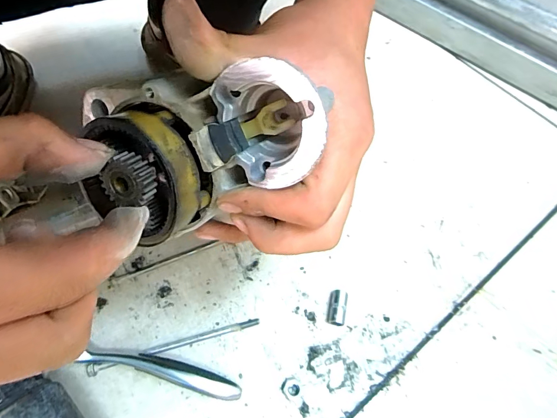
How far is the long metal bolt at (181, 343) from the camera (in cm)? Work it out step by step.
Opposite edges: (86, 372), (258, 318)
Physical size: about 13.3 cm
Size in pixels = sqrt((258 - 86)^2 + (372 - 318)^2) = 180 px
Focal length: about 380 px
Distance from the camera = focal length * physical size / size in pixels = 380 * 13.3 / 180 = 28.1 cm
